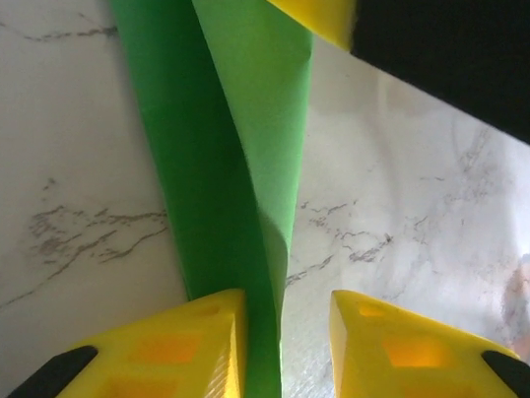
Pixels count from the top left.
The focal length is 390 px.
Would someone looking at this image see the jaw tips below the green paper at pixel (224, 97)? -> Yes.
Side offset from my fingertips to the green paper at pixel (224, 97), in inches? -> Maybe 0.6 in to the left.
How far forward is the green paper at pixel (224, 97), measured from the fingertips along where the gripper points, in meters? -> 0.021 m ahead.
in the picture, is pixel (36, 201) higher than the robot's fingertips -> Yes.
